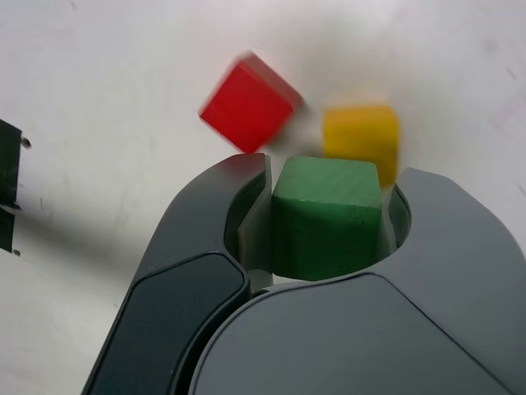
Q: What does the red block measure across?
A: Close to 0.037 m.
